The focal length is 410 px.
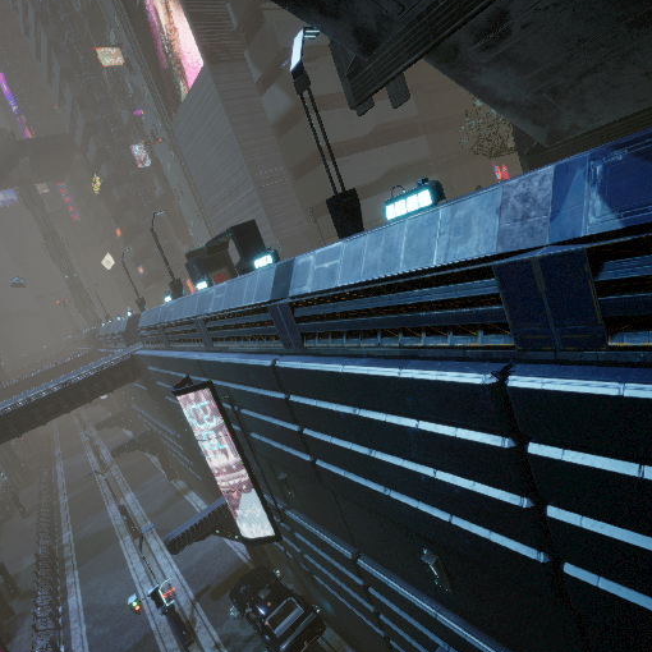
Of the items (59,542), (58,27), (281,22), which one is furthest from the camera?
(58,27)

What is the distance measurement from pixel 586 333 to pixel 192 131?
33093 mm

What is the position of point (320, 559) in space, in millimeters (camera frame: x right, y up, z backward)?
(-228, -7733, -13522)

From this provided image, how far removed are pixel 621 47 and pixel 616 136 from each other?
3000 mm

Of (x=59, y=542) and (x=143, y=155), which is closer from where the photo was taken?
(x=59, y=542)

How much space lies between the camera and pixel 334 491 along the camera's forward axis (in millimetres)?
10913

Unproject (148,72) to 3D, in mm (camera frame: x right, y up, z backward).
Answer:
(-14346, 20458, -32382)

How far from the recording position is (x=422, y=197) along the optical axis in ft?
24.1

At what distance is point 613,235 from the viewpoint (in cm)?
414

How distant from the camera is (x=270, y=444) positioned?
41.4ft

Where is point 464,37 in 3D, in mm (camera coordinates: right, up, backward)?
(2971, 6238, -9059)

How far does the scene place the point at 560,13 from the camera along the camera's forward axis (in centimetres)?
836

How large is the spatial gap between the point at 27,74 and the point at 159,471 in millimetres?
70545

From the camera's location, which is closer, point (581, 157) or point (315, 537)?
point (581, 157)

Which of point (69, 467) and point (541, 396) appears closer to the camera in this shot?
point (541, 396)

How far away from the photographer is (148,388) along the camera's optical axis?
26561 millimetres

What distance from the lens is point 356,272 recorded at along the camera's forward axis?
288 inches

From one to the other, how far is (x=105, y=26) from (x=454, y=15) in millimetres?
50287

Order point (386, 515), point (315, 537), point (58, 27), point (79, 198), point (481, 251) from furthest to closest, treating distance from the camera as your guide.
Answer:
point (79, 198)
point (58, 27)
point (315, 537)
point (386, 515)
point (481, 251)

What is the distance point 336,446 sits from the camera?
9.24 m

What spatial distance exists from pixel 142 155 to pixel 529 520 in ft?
166

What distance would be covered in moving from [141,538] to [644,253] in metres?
19.3

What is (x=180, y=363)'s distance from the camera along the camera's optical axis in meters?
17.2
